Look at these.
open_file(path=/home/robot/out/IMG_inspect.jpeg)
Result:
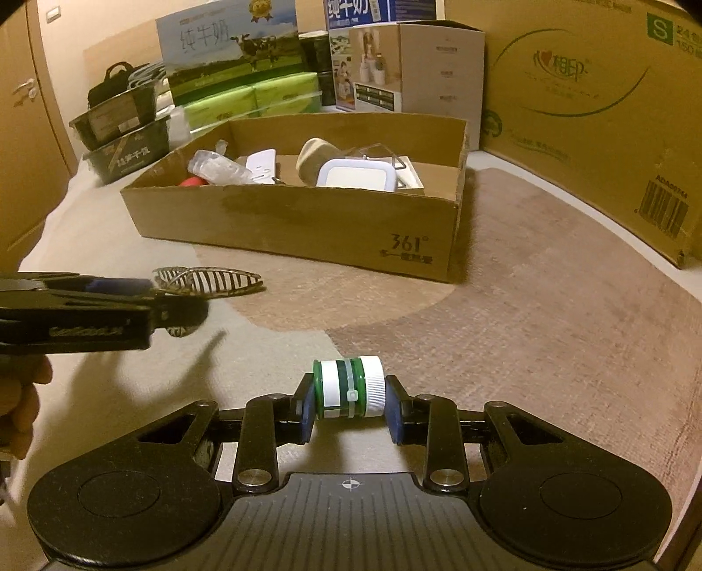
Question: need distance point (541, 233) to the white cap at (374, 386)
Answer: around 0.236 m

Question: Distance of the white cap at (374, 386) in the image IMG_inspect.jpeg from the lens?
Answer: around 0.129 m

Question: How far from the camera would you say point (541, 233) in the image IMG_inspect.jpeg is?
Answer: around 0.263 m

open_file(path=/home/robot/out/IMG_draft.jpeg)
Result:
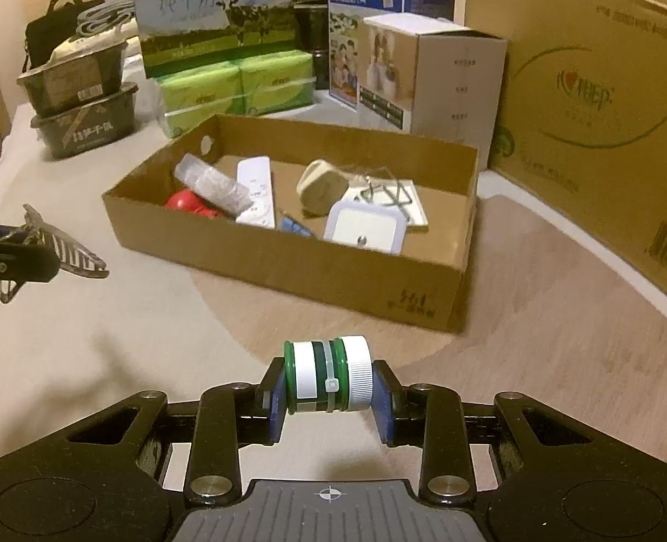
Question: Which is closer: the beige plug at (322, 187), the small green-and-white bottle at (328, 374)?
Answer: the small green-and-white bottle

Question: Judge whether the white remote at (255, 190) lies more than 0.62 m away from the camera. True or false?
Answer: false

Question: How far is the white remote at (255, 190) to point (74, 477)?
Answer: around 0.387 m

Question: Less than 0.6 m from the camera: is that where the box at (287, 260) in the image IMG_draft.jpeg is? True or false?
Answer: true

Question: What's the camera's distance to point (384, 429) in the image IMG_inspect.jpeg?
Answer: around 0.159 m

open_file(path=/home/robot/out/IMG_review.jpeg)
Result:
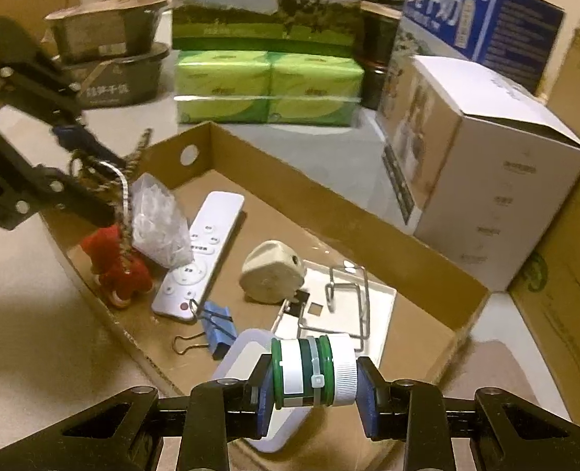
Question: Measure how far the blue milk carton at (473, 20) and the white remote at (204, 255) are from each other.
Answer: around 0.348 m

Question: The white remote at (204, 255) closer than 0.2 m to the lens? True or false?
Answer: false

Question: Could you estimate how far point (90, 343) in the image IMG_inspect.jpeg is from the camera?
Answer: around 0.106 m

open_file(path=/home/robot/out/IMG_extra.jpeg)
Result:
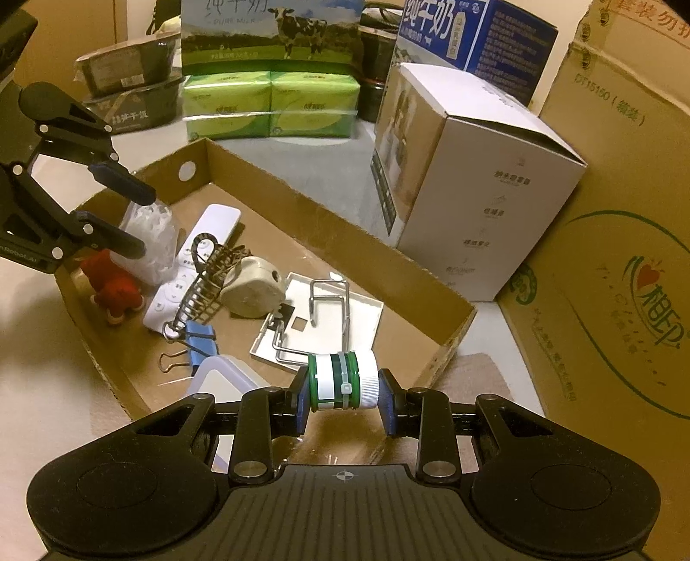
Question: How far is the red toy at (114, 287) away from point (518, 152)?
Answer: around 0.317 m

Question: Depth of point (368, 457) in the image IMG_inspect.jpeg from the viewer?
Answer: around 0.149 m

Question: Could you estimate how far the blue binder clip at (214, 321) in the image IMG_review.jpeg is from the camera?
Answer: around 0.287 m

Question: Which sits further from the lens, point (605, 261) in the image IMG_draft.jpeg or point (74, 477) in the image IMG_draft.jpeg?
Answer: point (605, 261) in the image IMG_draft.jpeg

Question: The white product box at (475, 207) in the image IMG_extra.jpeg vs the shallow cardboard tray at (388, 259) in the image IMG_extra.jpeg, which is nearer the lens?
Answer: the white product box

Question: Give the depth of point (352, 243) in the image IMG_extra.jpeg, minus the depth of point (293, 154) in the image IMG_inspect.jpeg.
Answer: -0.149 m

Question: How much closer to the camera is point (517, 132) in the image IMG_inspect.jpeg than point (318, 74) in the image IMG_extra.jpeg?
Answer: 0.071 m

